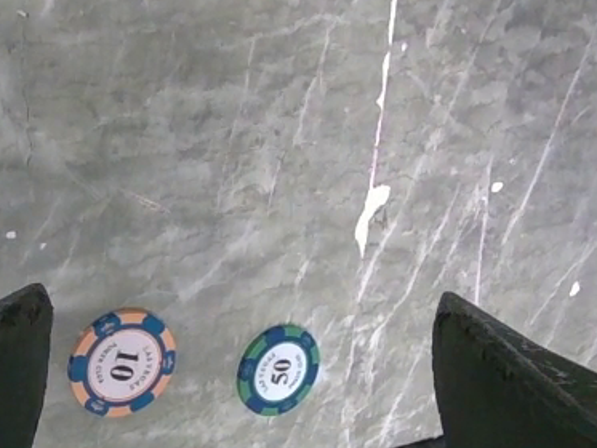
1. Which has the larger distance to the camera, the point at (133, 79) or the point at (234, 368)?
the point at (234, 368)
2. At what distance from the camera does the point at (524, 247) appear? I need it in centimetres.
37.4 cm
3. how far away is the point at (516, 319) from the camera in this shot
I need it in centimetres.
38.6 cm
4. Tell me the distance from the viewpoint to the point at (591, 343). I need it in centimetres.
44.0 cm
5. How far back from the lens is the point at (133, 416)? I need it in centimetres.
25.7 cm
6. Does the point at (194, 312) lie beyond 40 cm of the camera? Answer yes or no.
no
